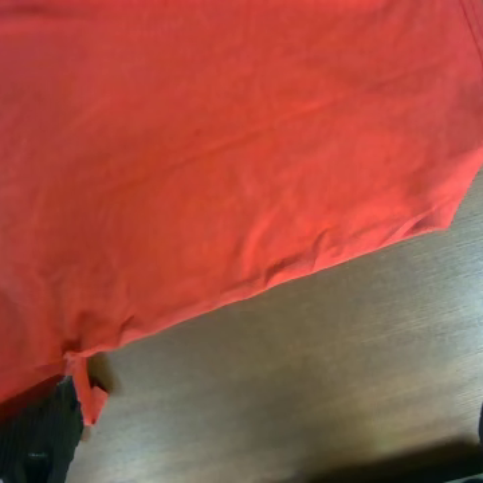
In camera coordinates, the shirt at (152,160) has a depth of 0.35 metres.
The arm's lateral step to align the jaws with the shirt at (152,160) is 0.11 metres to the left.
